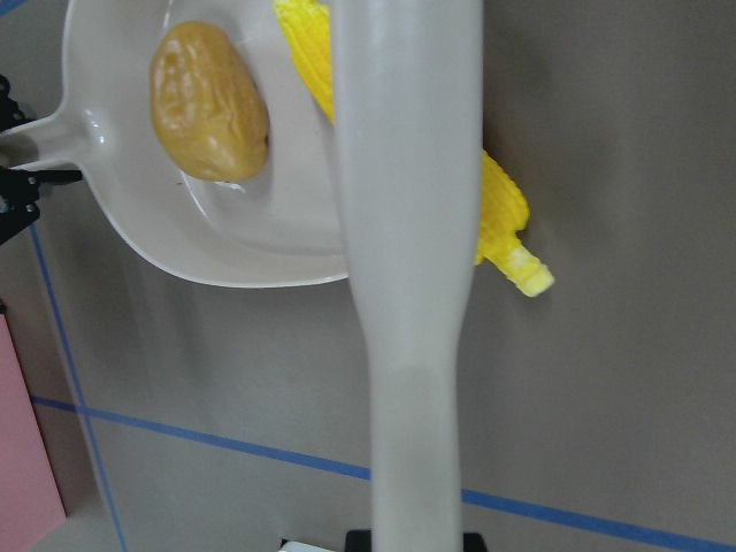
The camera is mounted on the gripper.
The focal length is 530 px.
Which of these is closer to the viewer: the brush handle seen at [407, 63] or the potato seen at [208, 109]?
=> The brush handle is nearer.
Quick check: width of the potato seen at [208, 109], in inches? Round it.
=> I'd put it at 3in.
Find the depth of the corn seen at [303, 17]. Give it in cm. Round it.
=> About 26cm from the camera.
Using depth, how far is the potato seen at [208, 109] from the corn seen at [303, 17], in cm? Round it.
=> ~9cm
